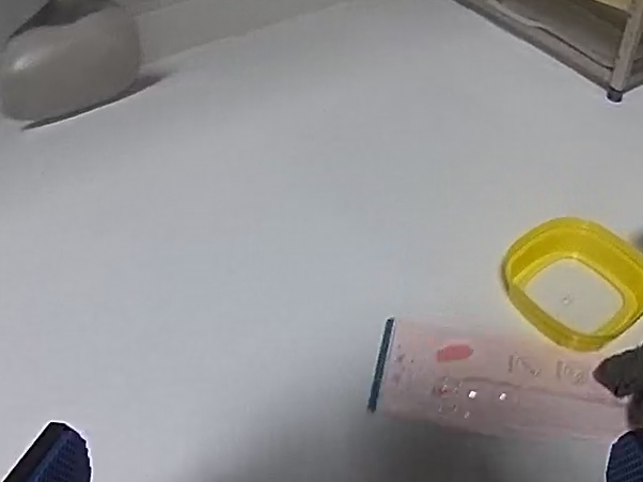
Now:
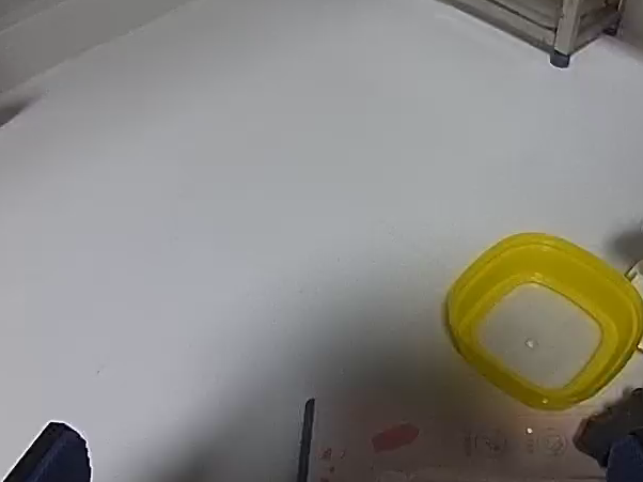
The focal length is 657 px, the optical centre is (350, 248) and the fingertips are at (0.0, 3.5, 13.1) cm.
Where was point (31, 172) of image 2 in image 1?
[167, 130]
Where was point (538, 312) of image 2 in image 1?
[574, 280]
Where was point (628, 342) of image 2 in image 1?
out of view
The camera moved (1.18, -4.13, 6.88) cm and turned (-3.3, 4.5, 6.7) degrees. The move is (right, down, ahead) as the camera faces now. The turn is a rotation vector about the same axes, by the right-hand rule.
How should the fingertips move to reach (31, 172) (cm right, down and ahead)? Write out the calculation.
Match in image 1: (167, 130)
Lens distortion: too large to triangulate
Estimated depth: about 31.3 cm
Right of the camera: about -16.7 cm
Down from the camera: about -4.0 cm
Offset = (right, down, depth) - fingertips = (-16.7, -4.0, 31.3) - (0.0, 3.5, 13.1) = (-16.7, -7.5, 18.2) cm
If I closed now, would that point be between the fingertips? no
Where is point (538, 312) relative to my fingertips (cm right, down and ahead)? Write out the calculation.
Match in image 1: (574, 280)
Lens distortion: small
With the camera's turn undone = (574, 280) rotated by (3.3, -4.5, -6.7) degrees = (518, 219)
Disparity in y = 219 - 312 = -93 px
Pixels from centre = 219 - 248 = -29 px
Depth = (focal length * move down - pixels from centre * move ahead) / disparity = (657 * (-4.13) - (-29) * 6.88) / (-93) = (-2713.41 - (-199.52)) / (-93) = -2513.89 / (-93) = 27.0 cm
Right of the camera: about 8.0 cm
Down from the camera: about 2.7 cm
Offset = (right, down, depth) - fingertips = (8.0, 2.7, 27.0) - (0.0, 3.5, 13.1) = (8.0, -0.8, 13.9) cm
If I closed now, would that point be between the fingertips? no
